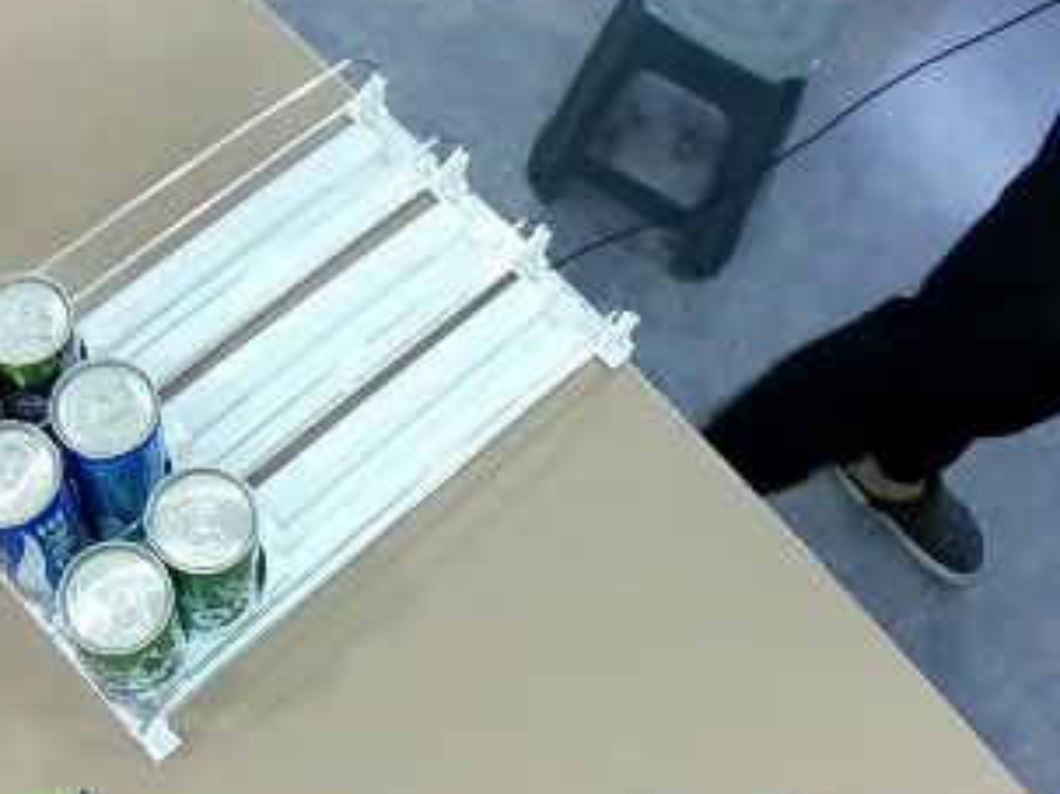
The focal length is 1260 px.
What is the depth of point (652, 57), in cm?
154.1
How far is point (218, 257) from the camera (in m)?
0.76
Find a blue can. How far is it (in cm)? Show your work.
Position in the image: (103, 400)
Edges: (66, 462), (158, 427)
Size in pixels = sqrt((158 - 66)**2 + (462 - 427)**2) = 98 px
Real size ~ 4.2 cm
Depth = focal length * real size / size in pixels = 1260 * 4.2 / 98 = 54.0 cm
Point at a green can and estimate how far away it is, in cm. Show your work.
Position in the image: (117, 592)
Edges: (68, 635), (173, 608)
Size in pixels = sqrt((173 - 68)**2 + (635 - 608)**2) = 108 px
Real size ~ 4.8 cm
Depth = focal length * real size / size in pixels = 1260 * 4.8 / 108 = 56.0 cm
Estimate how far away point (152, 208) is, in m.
0.77
